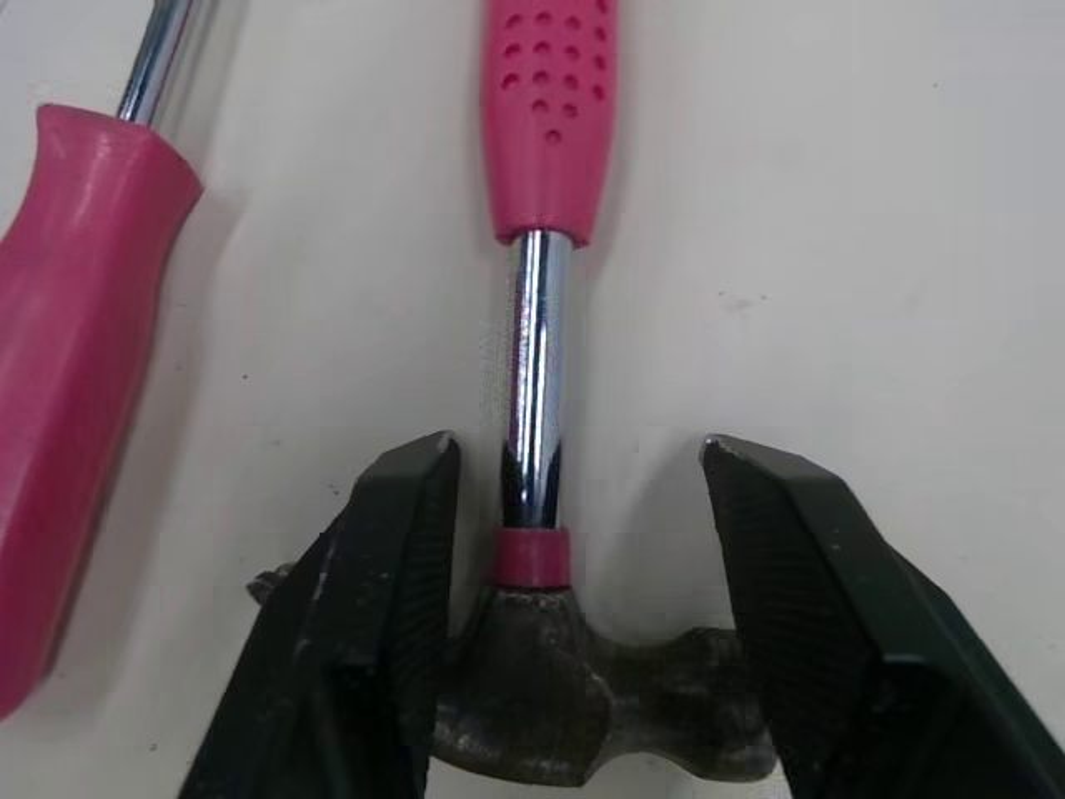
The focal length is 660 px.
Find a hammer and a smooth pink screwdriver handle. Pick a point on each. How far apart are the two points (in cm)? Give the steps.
Hammer: at (544, 699), depth ≈ 8.0 cm
Smooth pink screwdriver handle: at (549, 90), depth ≈ 8.8 cm
Difference in the image plane ≈ 7.9 cm
Depth difference = 8.8 - 8.0 = 0.8 cm
Total distance = √(difference in the image plane² + depth difference²) = √(7.9² + 0.8²) = 7.9 cm
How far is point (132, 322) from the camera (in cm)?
8.9
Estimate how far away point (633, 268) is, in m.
0.103
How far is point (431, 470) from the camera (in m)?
0.077
